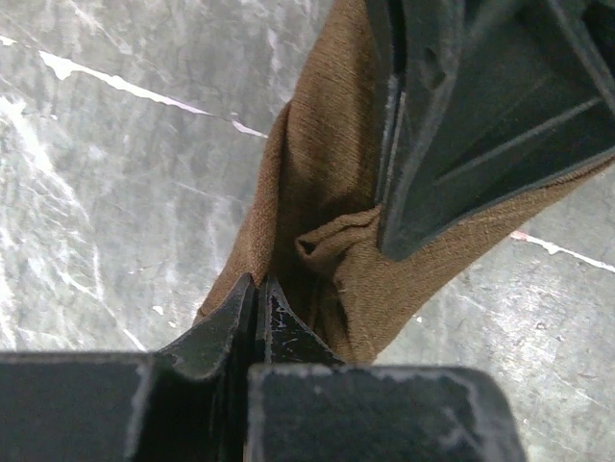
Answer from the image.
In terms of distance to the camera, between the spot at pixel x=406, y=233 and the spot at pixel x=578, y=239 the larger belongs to the spot at pixel x=578, y=239.
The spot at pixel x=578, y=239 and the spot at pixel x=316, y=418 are 17.6cm apart.
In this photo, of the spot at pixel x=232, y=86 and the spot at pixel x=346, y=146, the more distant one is the spot at pixel x=232, y=86.
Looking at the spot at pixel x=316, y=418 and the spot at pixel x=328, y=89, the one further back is the spot at pixel x=328, y=89.
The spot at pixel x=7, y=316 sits 22.8cm from the camera.
